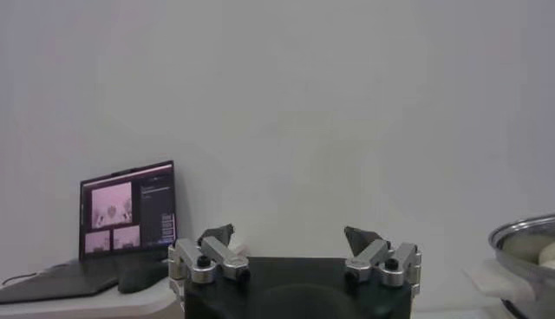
Question: Which lies at the greater depth: the spot at pixel <365, 202> or the spot at pixel <1, 218>?
Answer: the spot at pixel <1, 218>

Question: Tell me the distance between the camera and the spot at pixel <260, 55>. (in inches)
Answer: 30.8 inches

Question: Find the depth of the spot at pixel <491, 133>. (in inches)
Answer: 24.0 inches

Question: which is nearer, the spot at pixel <112, 81> or the spot at pixel <381, 115>
Answer: the spot at pixel <381, 115>

Question: How far off is the spot at pixel <477, 88> from whoever took this picture? (in inches)
Answer: 24.6 inches

Question: How much distance lies between the spot at pixel <365, 202> and the spot at pixel <1, 218>, point to point? (in inches)
Answer: 50.8 inches

